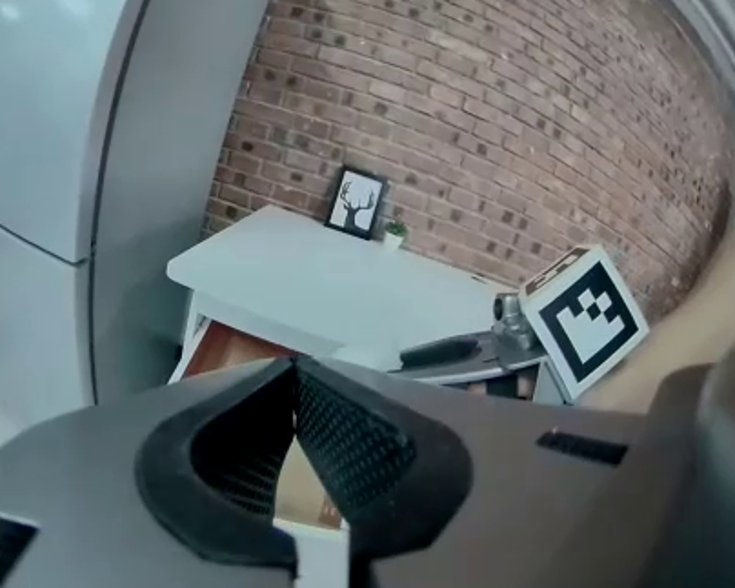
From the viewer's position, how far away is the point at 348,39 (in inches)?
24.36

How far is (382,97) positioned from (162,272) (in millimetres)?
823

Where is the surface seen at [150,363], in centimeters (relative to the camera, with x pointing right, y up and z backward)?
(-64.5, -25.2, -69.4)

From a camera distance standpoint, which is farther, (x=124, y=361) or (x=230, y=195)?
(x=230, y=195)

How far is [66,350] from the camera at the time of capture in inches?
12.22

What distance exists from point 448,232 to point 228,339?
2.494ft

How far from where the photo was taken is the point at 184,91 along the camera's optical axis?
35.0cm

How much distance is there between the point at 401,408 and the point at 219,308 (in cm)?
36.8

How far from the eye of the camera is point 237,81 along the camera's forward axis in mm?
546

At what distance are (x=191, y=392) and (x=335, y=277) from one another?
1.447 feet

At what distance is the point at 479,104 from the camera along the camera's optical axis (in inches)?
30.26

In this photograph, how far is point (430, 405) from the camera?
0.08 meters

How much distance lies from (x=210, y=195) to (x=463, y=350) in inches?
34.32

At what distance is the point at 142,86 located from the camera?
0.24 m

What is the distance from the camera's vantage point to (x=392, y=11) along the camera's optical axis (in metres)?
0.60

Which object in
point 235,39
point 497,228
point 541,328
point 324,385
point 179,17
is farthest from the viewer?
point 497,228

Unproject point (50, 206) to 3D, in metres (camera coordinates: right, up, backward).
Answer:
(-0.421, 0.093, -0.202)

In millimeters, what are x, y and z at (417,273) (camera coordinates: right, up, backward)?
(132, 50, -745)

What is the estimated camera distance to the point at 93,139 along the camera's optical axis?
0.19m

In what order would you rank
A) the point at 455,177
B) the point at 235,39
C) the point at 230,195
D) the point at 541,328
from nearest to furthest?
the point at 541,328 → the point at 235,39 → the point at 230,195 → the point at 455,177

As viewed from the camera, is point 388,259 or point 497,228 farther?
point 497,228

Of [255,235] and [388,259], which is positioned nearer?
[255,235]

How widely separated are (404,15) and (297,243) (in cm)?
80.3
